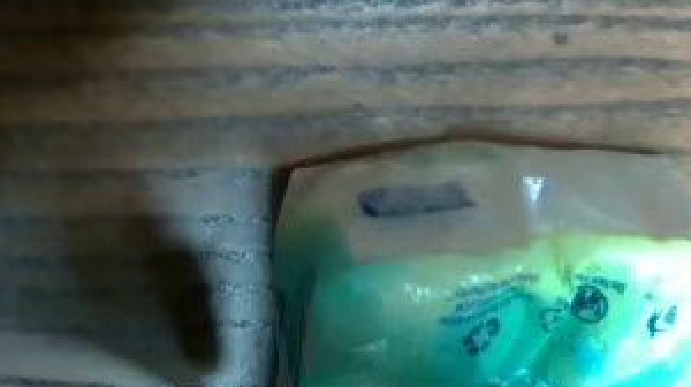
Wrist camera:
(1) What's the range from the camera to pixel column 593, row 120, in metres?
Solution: 0.094 m.
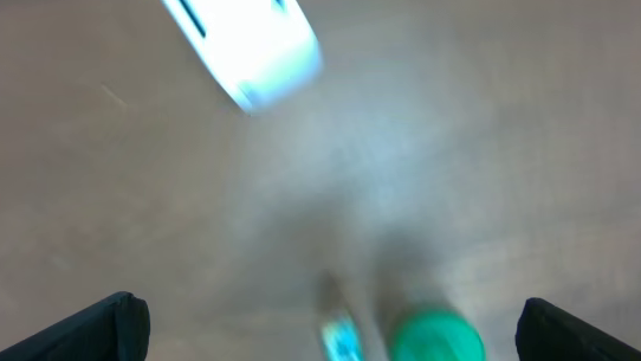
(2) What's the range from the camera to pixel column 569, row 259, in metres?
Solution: 0.352 m.
